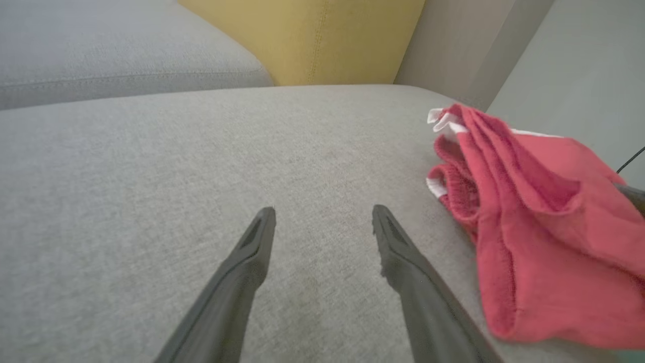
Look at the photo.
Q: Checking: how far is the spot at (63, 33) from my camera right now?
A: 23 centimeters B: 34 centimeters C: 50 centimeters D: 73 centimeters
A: B
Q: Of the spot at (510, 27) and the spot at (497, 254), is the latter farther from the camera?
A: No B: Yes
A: A
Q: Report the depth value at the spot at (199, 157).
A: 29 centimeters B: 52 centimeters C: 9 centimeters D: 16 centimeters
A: D
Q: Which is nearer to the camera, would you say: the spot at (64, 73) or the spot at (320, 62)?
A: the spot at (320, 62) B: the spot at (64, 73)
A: B
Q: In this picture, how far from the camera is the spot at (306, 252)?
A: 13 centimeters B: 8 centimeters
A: A
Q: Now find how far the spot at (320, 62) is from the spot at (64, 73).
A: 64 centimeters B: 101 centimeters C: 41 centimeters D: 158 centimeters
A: C
